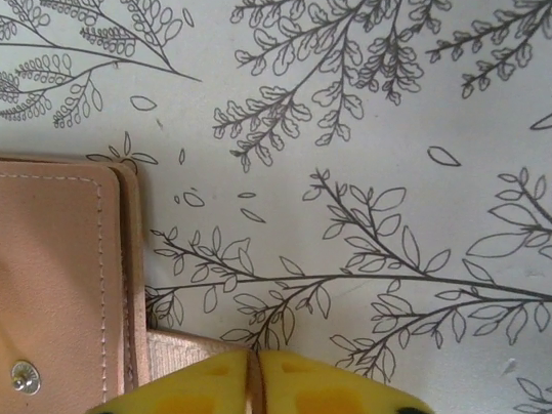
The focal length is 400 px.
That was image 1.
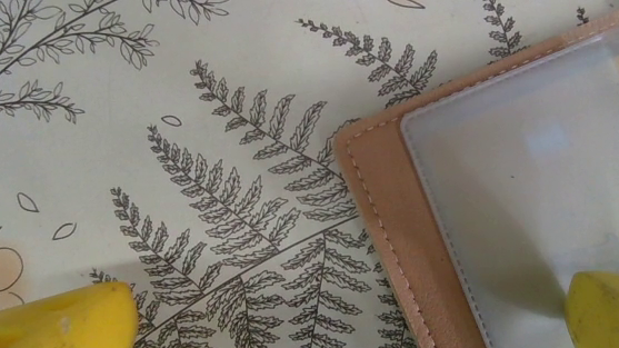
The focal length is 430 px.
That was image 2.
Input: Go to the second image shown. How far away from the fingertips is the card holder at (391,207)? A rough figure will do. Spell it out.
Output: Two centimetres
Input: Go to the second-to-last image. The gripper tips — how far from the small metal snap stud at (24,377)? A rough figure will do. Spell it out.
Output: Six centimetres
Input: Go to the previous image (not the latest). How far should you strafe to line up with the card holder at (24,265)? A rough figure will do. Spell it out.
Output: Left: five centimetres
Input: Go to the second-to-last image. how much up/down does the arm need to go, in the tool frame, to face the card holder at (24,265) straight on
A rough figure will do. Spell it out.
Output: Up: two centimetres
